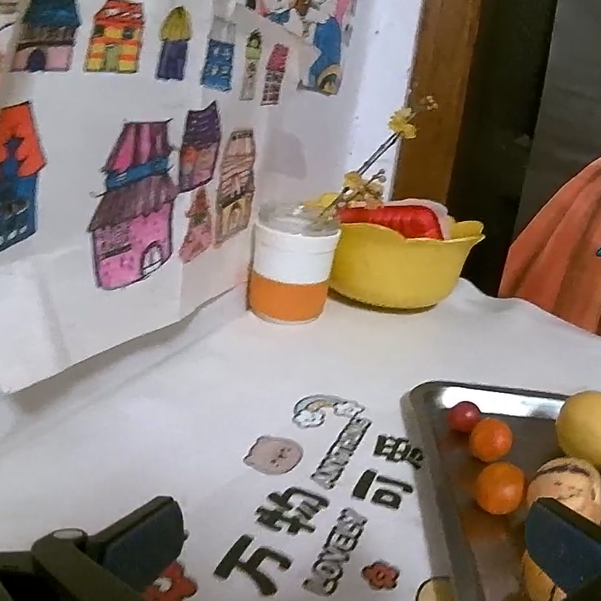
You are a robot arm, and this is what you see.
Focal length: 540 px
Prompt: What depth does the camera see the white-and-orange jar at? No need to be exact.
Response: 0.50 m

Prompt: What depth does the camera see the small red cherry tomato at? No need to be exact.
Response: 0.39 m

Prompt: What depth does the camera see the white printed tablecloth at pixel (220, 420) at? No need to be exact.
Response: 0.36 m

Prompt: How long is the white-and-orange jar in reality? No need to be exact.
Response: 0.12 m

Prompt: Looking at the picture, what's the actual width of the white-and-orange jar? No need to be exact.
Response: 0.08 m

